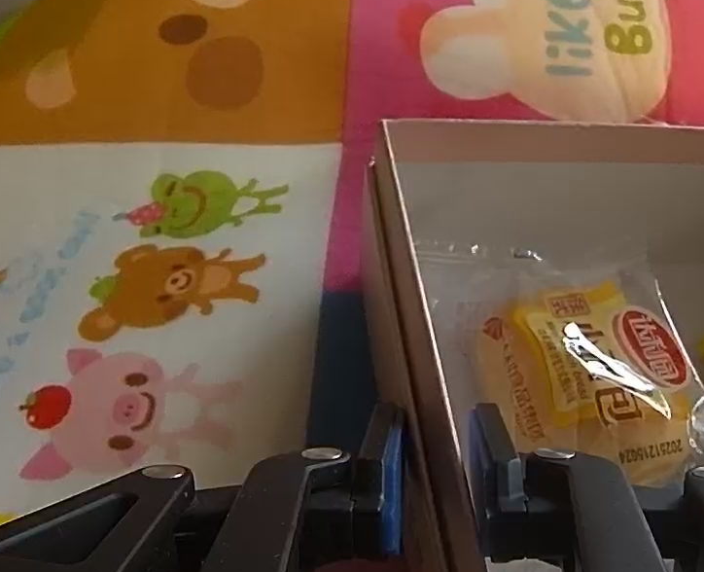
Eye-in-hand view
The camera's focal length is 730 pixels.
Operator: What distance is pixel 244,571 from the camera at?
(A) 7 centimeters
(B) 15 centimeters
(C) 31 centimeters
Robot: (A) 7 centimeters
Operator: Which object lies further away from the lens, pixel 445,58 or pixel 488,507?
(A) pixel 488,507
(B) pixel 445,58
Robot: (B) pixel 445,58
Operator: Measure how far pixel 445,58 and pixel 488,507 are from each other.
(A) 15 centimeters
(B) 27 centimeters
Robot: (B) 27 centimeters
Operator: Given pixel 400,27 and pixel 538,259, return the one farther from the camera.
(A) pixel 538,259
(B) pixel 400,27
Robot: (B) pixel 400,27
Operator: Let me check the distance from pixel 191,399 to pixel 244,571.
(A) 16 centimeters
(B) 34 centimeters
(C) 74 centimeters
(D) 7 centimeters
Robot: (A) 16 centimeters
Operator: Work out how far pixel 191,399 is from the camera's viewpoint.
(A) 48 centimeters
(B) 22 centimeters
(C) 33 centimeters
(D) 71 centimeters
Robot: (B) 22 centimeters
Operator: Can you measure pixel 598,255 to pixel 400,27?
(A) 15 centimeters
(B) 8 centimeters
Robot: (A) 15 centimeters
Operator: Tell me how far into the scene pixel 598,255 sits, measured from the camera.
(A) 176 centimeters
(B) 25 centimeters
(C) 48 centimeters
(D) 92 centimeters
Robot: (B) 25 centimeters
